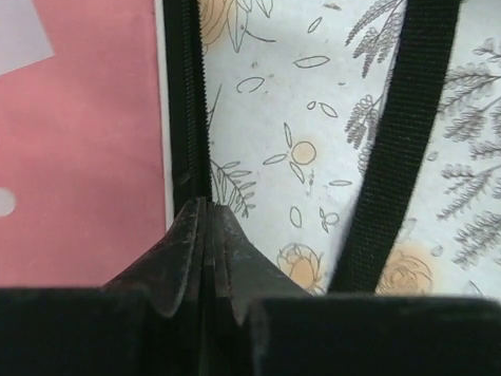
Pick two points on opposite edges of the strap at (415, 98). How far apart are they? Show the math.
Physical span ≈ 1.9 cm
Endpoints: (387, 92), (436, 104)
Span in the image = √((436 − 387)² + (104 − 92)²) = 50 px
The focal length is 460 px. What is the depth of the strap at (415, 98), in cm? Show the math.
Distance from the camera = focal length × physical span / span in the image = 460 × 1.9 / 50 = 17.5 cm
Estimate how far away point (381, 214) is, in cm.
17.6
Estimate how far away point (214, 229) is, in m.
0.11
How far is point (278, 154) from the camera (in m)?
0.18
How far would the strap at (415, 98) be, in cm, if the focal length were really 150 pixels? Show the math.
Distance from the camera = focal length × physical span / span in the image = 150 × 1.9 / 50 = 5.7 cm
